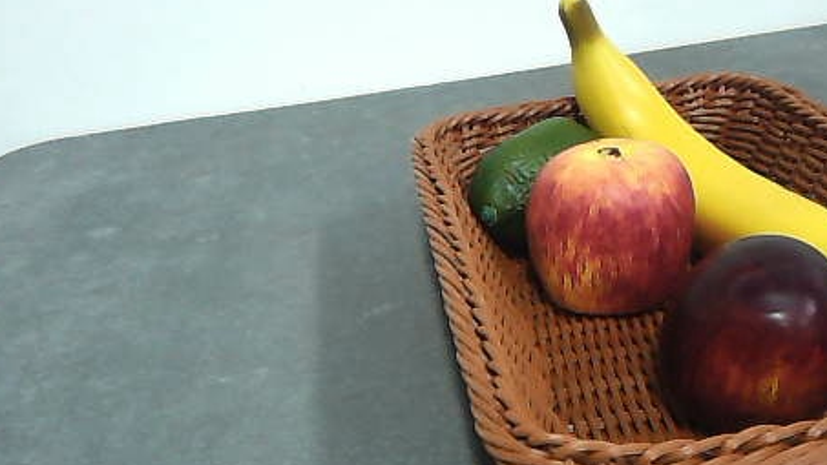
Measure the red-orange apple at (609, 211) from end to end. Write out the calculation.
Real span ≈ 7.2 cm
Edge pixels: (609, 139), (609, 312)
Apparent span = 312 - 139 = 173 px
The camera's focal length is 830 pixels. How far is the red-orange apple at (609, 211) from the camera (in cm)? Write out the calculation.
Distance from the camera = focal length * real span / apparent span = 830 * 7.2 / 173 = 34.5 cm
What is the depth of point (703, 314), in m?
0.27
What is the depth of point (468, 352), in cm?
26.3
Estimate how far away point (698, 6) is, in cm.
70.9
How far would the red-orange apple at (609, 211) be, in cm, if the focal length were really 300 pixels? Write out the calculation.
Distance from the camera = focal length * real span / apparent span = 300 * 7.2 / 173 = 12.5 cm
